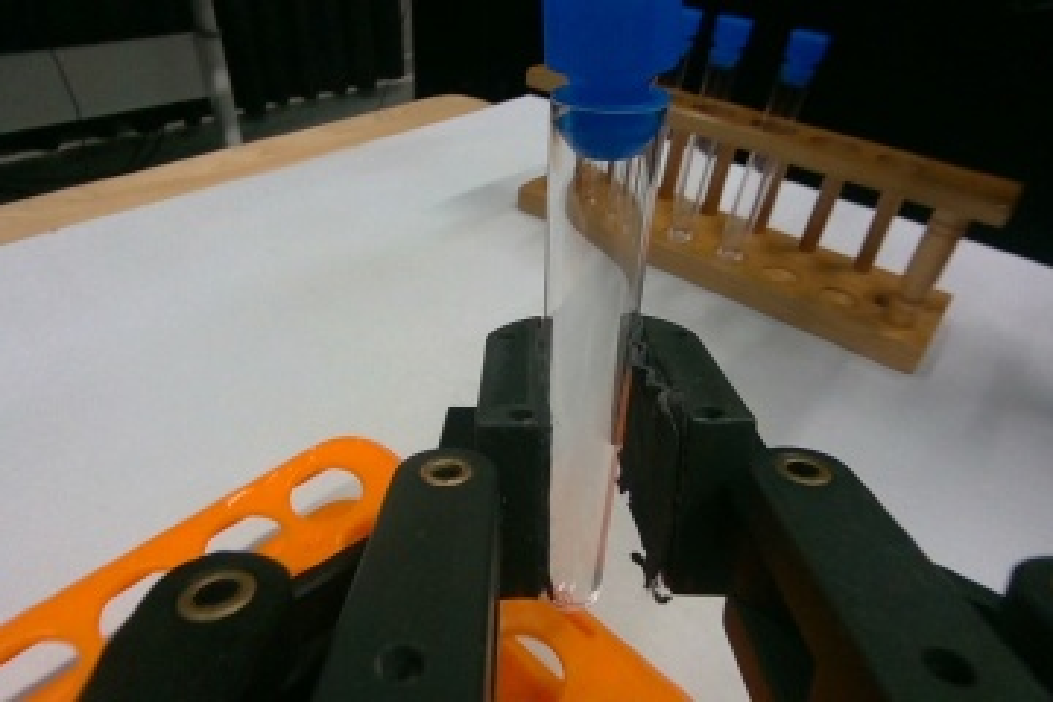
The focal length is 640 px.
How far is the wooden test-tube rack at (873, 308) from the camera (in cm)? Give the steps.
Real size ≈ 9.2 cm
Edges: (796, 326), (848, 137)
Size in pixels = √((848 − 796)² + (326 − 137)²) = 196 px
Depth = focal length × real size ÷ size in pixels = 640 × 9.2 ÷ 196 = 30.0 cm
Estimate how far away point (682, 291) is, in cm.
34.1
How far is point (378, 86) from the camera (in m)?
2.50
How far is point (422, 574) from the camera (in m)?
0.06
